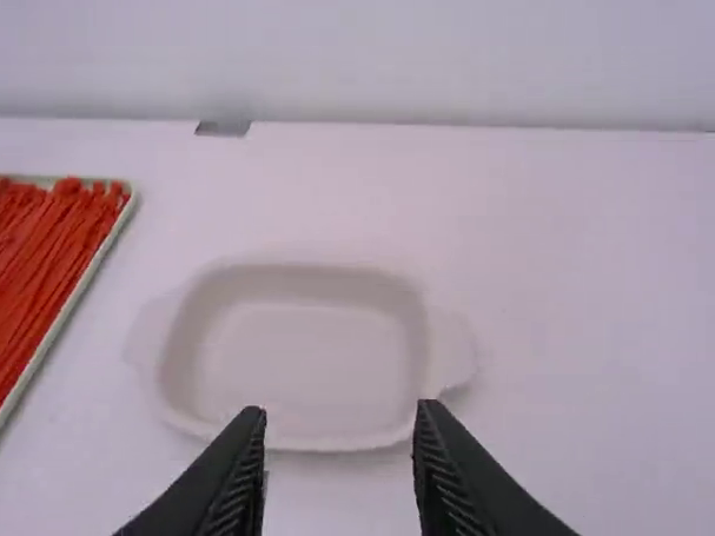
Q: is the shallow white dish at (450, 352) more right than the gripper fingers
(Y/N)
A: Y.
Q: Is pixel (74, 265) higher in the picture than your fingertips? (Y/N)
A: Y.
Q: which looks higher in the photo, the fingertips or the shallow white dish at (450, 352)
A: The shallow white dish at (450, 352).
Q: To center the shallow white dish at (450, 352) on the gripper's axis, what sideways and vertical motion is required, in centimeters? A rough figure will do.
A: right: 8 / down: 13
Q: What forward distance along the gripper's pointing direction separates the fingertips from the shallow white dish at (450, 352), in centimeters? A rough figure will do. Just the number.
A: 19
